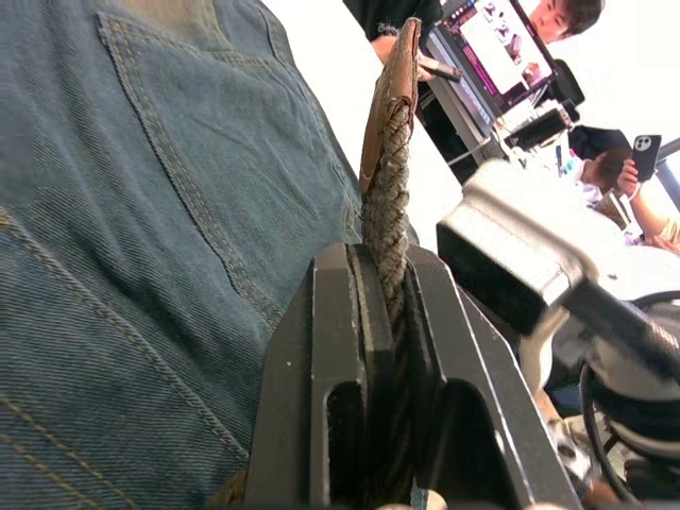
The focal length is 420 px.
| estimated depth of the strap near (x=389, y=213) | 73 mm |
| estimated depth of point (x=343, y=326) | 62 mm |
| estimated depth of point (x=217, y=67) | 249 mm |
| estimated depth of point (x=369, y=332) | 63 mm |
| estimated depth of point (x=50, y=79) | 162 mm |
